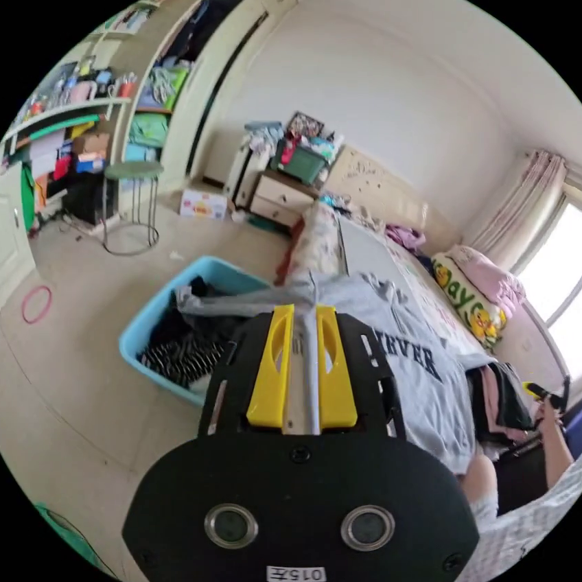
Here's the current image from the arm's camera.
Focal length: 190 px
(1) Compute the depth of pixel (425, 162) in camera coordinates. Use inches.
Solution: 64.7 in from the camera.
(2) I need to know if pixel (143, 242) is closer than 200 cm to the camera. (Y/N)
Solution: Y
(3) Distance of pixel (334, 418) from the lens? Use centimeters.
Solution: The camera is 5.8 cm from pixel (334, 418).
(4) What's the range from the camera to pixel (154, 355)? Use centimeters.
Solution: The camera is 52.7 cm from pixel (154, 355).
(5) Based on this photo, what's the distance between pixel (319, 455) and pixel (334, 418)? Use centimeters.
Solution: Estimated: 1.7 cm.
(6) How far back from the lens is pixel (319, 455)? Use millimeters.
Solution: It's 42 mm away.
